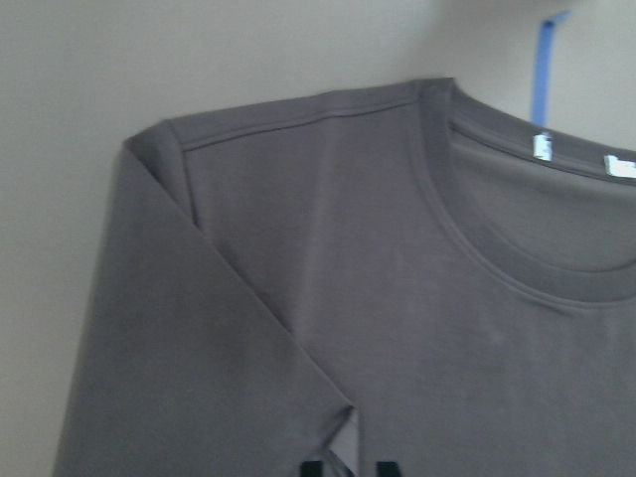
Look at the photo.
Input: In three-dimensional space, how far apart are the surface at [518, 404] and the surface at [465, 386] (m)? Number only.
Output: 0.031
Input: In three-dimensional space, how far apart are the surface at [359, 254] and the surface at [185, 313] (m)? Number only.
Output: 0.089
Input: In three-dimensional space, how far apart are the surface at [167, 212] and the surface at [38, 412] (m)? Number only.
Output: 0.102
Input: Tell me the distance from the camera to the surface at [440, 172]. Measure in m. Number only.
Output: 0.254
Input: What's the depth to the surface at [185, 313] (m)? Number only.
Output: 0.213
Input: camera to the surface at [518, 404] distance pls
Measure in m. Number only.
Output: 0.239
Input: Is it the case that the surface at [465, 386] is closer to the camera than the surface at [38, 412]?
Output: No
